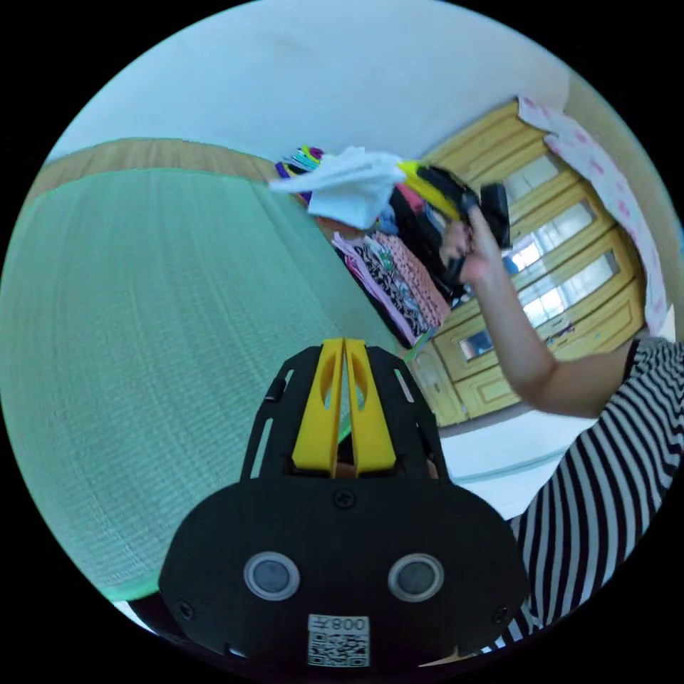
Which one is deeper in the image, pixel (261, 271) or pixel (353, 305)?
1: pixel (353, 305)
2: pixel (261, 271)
1
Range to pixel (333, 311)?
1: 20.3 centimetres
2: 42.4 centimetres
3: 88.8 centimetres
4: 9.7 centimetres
2
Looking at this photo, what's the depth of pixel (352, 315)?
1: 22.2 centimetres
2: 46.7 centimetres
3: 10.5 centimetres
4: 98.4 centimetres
2
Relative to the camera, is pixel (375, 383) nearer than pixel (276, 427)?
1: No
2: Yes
1
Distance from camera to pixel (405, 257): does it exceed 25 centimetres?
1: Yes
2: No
1
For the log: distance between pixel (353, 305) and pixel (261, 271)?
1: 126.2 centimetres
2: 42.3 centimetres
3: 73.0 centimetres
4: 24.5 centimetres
4
